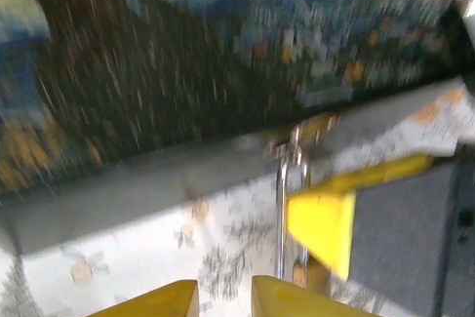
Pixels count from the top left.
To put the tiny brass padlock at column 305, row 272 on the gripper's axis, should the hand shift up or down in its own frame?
down
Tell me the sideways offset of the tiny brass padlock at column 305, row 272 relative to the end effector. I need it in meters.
0.039 to the right
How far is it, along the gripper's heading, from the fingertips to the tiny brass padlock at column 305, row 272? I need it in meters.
0.069
